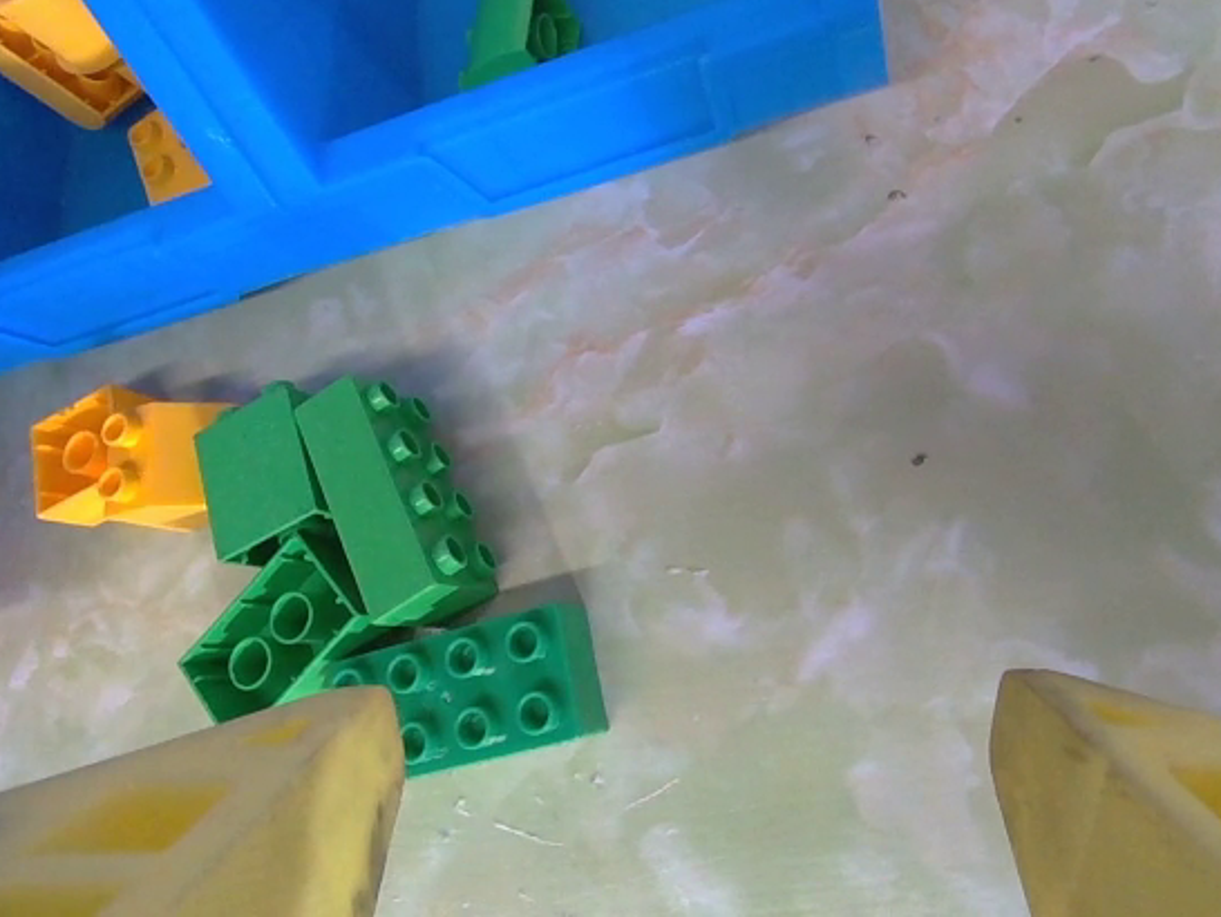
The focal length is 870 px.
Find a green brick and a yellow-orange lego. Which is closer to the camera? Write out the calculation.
Green brick: at (497, 687), depth ≈ 20.6 cm
Yellow-orange lego: at (115, 457), depth ≈ 24.8 cm
Comparison: 20.6 < 24.8
Closer to the camera: green brick
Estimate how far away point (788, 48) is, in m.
0.196
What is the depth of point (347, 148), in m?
0.217
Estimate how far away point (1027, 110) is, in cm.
22.8
